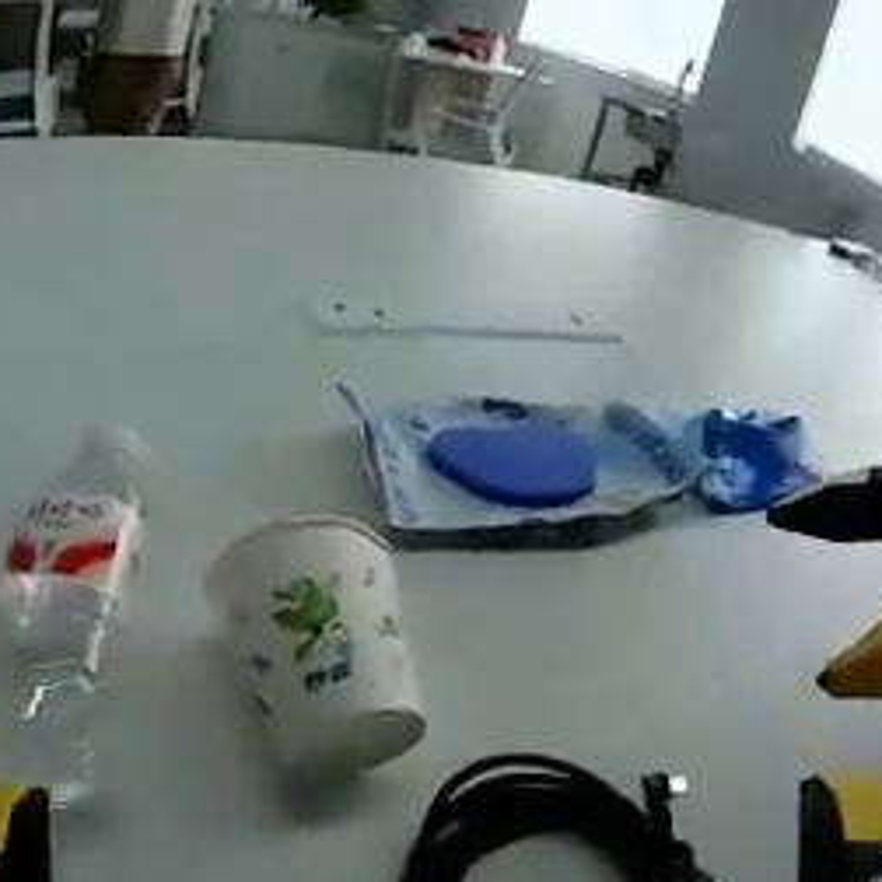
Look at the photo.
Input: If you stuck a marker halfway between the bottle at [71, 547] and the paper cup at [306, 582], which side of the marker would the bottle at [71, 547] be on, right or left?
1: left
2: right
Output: 1: left
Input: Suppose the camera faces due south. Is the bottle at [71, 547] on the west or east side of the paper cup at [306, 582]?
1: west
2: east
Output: 2: east
